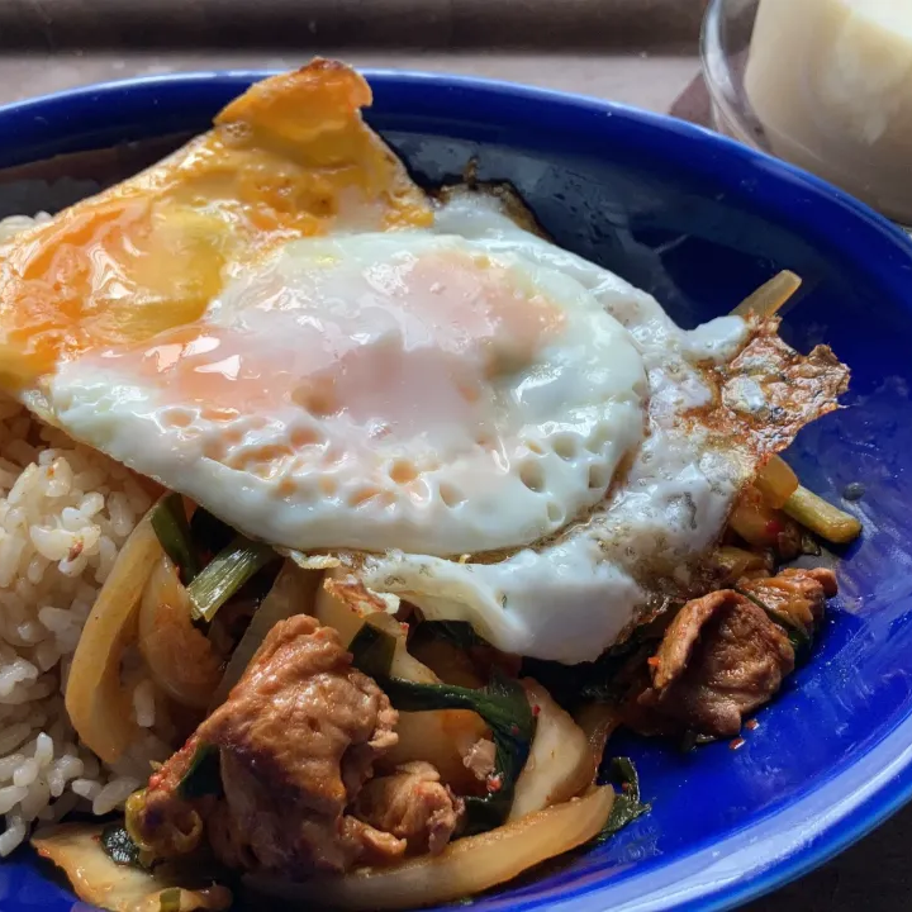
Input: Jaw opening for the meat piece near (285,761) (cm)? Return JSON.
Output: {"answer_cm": 3.0}
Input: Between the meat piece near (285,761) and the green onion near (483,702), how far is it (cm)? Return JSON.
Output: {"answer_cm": 3.3}
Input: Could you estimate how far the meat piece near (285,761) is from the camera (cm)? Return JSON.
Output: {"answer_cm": 18.4}
